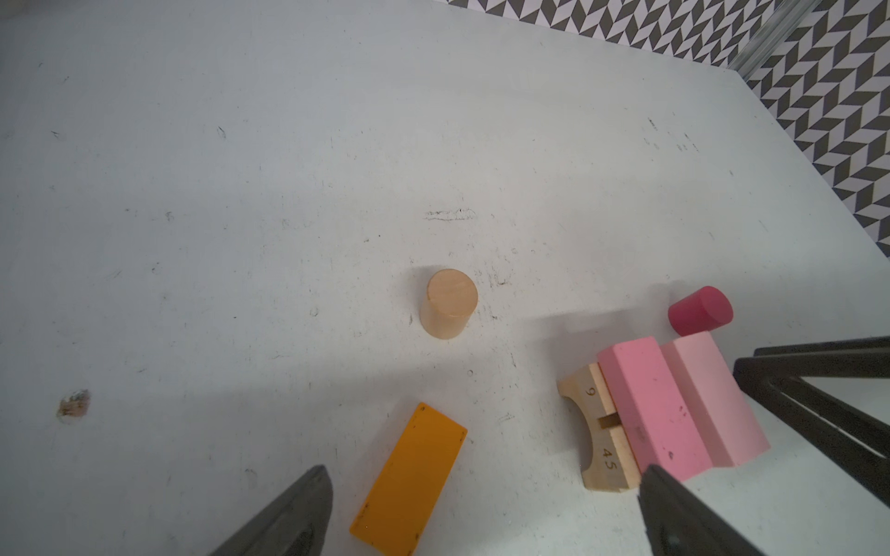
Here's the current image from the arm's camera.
### If the tan arch were picked up and set down at the orange bar, which way would it have moved across the image: left or right?
left

### Which side of the tan cylinder is the tan arch on in the image, left or right?
right

### Would the tan cylinder be too wide for fingers opened to 5.3 cm?
no

### Which way in the image, up or down, should the robot move the tan cylinder to put it at the orange bar?
down

### To reach the tan arch, which vertical direction in the picture must the tan cylinder travel?
down

